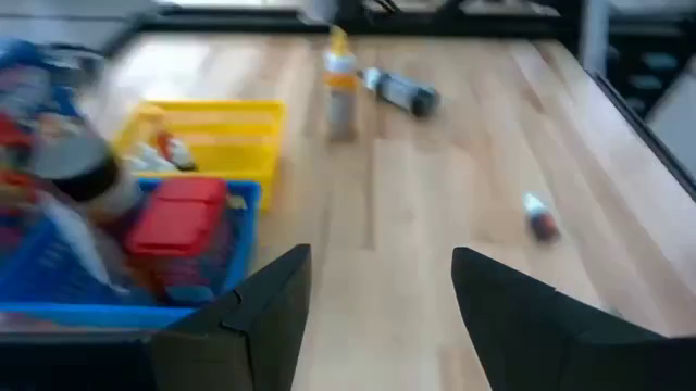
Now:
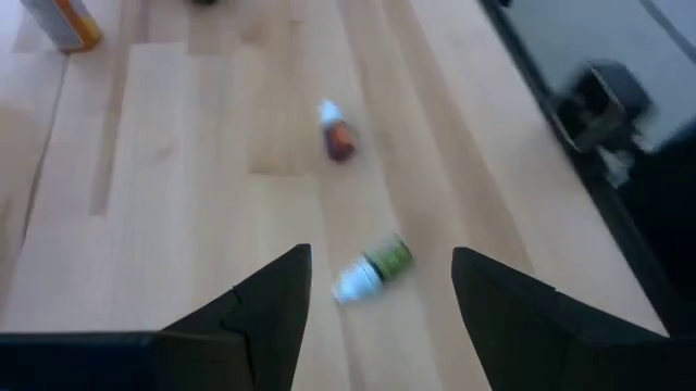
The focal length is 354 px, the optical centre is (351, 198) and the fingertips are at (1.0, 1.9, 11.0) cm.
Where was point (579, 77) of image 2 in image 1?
out of view
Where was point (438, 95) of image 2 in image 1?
[618, 204]
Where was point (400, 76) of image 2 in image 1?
[582, 186]
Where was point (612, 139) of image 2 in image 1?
out of view
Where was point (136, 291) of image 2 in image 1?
[402, 312]
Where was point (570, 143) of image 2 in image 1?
out of view
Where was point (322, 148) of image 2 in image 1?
[526, 230]
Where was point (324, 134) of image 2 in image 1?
[530, 219]
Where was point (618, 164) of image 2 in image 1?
out of view
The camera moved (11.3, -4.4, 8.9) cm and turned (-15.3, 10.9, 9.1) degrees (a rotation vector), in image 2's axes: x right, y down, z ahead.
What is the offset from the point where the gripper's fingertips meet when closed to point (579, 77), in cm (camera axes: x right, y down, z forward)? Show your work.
Match in image 1: out of view, so can't triangulate
Estimated depth ≈ 23.5 cm
Right of the camera ≈ 15.4 cm
Down from the camera ≈ -8.2 cm
Offset = (right, down, depth) - fingertips = (15.4, -8.2, 23.5) - (1.0, 1.9, 11.0) = (14.4, -10.1, 12.5) cm
Would the fingertips close on that exact spot? no
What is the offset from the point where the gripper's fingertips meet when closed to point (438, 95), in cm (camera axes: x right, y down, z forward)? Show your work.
Match in image 1: (618, 204)
Lens distortion: small
Corrected for the turn = (618, 204) rotated by (15.3, -10.9, -9.1) degrees = (524, 78)
Shift in x = 524 - 438 = 86 px
Pixels from centre = 524 - 351 = 173 px
Depth = (focal length * move right - pixels from centre * move ahead) / shift = (354 * 11.3 - 173 * 8.9) / 86 = (4000.2 - 1539.7) / 86 = 2460.5 / 86 = 28.6 cm
Right of the camera = (x - centre x) * depth / focal length = (438 - 351) * 28.6 / 354 = 7.0 cm
Down from the camera = (y - centre y) * depth / focal length = (95 - 198) * 28.6 / 354 = -8.3 cm
Offset = (right, down, depth) - fingertips = (7.0, -8.3, 28.6) - (1.0, 1.9, 11.0) = (6.0, -10.2, 17.6) cm
Would the fingertips close on that exact spot? no
